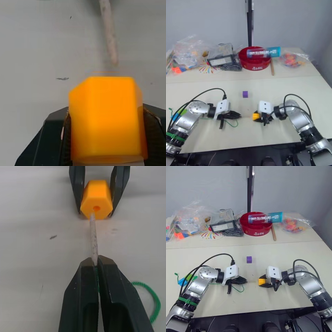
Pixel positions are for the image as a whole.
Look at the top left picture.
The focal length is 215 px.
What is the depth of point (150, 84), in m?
0.106
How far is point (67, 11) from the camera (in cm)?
12.4
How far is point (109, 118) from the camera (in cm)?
7.5
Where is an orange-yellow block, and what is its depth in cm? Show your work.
Pixel: (107, 119)
Opposite edges: (71, 121), (142, 118)
Size in pixels = √((142 - 71)² + (121 - 118)²) = 71 px
True size ≈ 2.7 cm
Distance from the camera = focal length · true size / size in pixels = 215 · 2.7 / 71 = 8.2 cm
